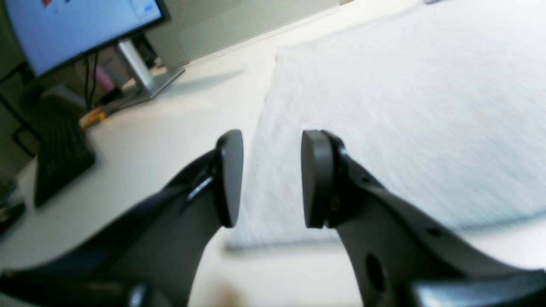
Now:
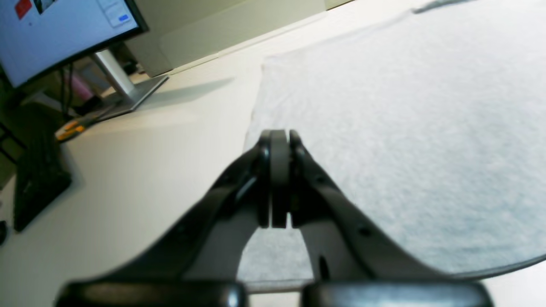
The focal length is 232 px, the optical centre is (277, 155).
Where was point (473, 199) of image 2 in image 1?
[476, 165]
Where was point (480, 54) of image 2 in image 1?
[491, 39]
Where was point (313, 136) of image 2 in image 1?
[323, 116]
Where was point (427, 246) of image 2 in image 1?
[429, 205]
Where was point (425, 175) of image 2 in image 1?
[430, 146]
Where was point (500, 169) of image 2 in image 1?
[504, 139]
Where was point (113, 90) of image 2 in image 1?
[133, 82]
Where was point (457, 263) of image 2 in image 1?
[457, 218]
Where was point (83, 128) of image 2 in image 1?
[106, 115]
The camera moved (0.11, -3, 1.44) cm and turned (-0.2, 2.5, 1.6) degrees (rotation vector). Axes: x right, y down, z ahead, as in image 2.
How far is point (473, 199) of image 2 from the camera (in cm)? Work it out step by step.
Match in image 1: (476, 165)
Lens distortion: small
Without the rotation = (476, 165) rotated by (0.2, -2.5, -1.6) degrees = (459, 159)
Parallax in y = 159 − 199 = -40 px
Pixels from centre = 159 − 155 = 4 px
Depth = (focal length × move down − pixels from centre × move ahead) / parallax = (232 × (-3) − 4 × 1.44) / (-40) = (-696 − 5.76) / (-40) = -701.76 / (-40) = 17.5 cm
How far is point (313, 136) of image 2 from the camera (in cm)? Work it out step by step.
Match in image 1: (323, 116)
Lens distortion: small
Without the rotation = (323, 116) rotated by (0.2, -2.5, -1.6) degrees = (311, 114)
Parallax in y = 114 − 136 = -22 px
Pixels from centre = 114 − 155 = -41 px
Depth = (focal length × move down − pixels from centre × move ahead) / parallax = (232 × (-3) − (-41) × 1.44) / (-22) = (-696 − (-59.04)) / (-22) = -636.96 / (-22) = 29.0 cm
